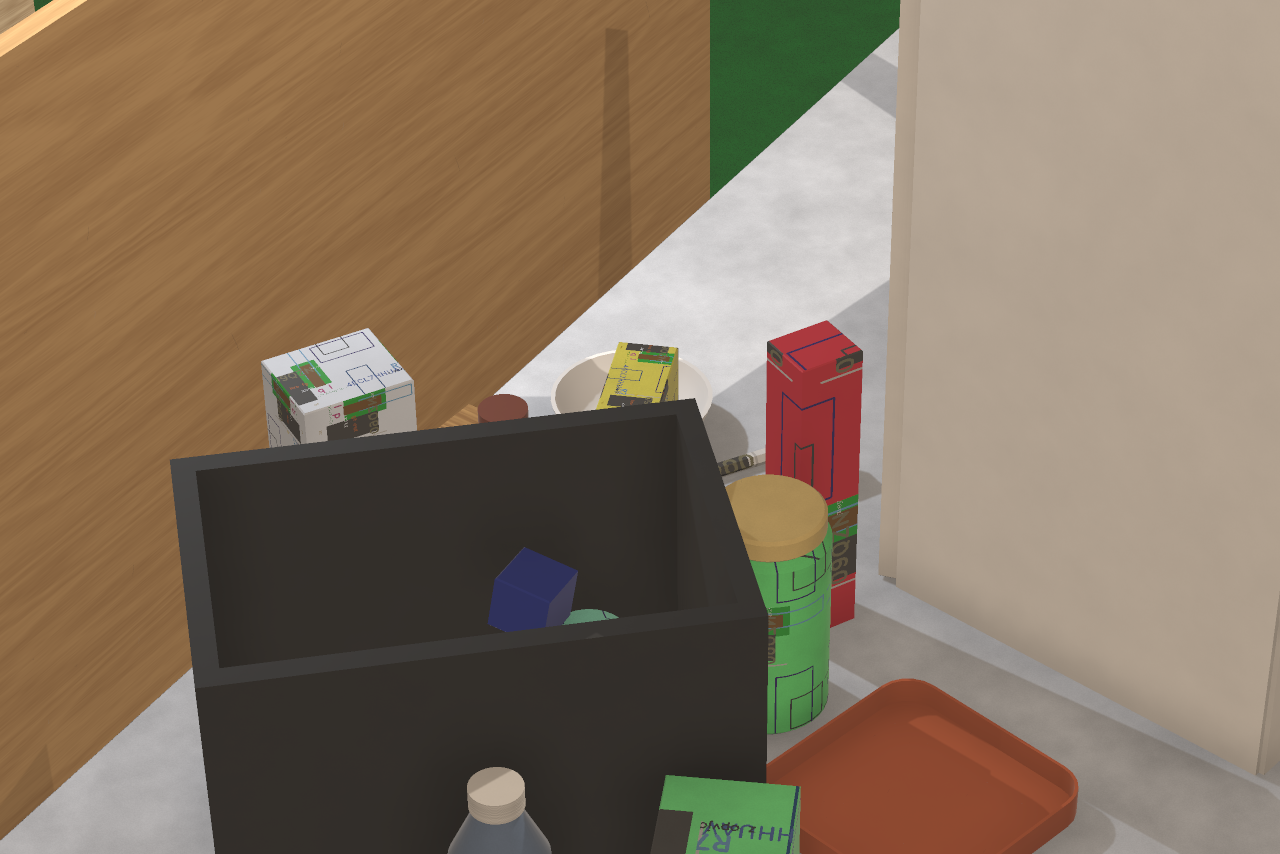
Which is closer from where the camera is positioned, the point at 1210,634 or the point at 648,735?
the point at 648,735

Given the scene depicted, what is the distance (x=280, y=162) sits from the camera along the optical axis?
8.168 feet

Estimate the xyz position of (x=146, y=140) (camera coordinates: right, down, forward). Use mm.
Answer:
(-353, -205, 2332)

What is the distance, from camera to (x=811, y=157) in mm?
2500

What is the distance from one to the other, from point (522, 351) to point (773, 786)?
121.9 cm

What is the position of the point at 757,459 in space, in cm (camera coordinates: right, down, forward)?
(7.8, 2.2, 217.5)

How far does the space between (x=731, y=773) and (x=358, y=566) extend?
26.1cm

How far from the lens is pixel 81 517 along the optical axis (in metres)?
2.404

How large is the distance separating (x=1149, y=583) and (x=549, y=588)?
0.359 m

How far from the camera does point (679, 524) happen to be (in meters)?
1.893

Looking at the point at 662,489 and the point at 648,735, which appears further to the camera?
the point at 662,489

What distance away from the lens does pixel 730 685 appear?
1732 millimetres

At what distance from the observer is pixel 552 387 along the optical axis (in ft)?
7.226

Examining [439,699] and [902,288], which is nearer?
[439,699]

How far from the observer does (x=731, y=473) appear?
2171 mm

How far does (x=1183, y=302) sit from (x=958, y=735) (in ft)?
1.047

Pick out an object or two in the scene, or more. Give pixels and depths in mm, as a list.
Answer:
- tray [923, 780]: 1924 mm

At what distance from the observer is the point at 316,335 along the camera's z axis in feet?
8.563
